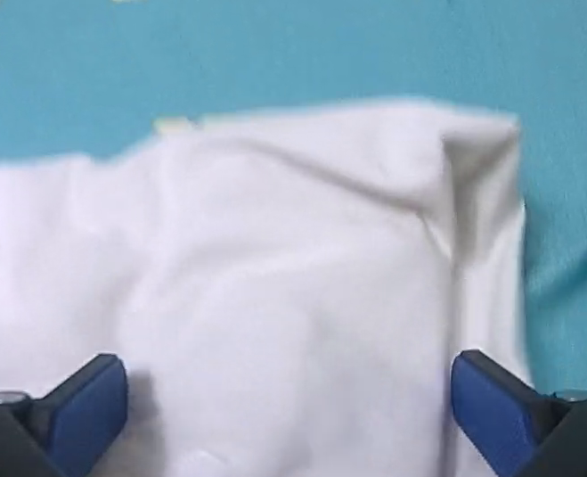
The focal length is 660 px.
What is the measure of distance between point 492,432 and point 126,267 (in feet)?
0.390

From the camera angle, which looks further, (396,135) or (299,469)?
(396,135)

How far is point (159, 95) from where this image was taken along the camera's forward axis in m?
0.322

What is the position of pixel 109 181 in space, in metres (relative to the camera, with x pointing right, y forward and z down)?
(-0.062, 0.218, -0.019)

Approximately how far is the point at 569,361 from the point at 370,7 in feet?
0.728

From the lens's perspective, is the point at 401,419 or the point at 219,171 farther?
the point at 219,171

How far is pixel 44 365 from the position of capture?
0.163 m

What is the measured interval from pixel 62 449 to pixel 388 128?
0.123 meters

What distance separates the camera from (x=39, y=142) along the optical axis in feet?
1.072

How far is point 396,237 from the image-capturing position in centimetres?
16.8

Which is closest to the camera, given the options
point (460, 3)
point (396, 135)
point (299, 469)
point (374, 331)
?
point (299, 469)

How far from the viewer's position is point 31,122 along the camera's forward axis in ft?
1.118

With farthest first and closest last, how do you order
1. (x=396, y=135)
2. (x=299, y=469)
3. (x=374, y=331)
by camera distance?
(x=396, y=135) → (x=374, y=331) → (x=299, y=469)

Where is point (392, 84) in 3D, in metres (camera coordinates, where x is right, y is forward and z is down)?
(0.044, 0.287, -0.068)

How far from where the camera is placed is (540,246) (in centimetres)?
21.2

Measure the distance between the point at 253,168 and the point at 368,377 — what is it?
0.253 feet

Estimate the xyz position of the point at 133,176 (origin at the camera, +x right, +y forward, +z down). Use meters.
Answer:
(-0.053, 0.214, -0.020)

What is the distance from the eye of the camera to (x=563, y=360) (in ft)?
0.575

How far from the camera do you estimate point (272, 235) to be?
182 millimetres

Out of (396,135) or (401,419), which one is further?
(396,135)

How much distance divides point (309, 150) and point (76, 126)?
18.0 cm

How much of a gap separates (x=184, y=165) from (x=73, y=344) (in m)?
0.067

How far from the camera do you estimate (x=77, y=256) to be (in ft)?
0.651
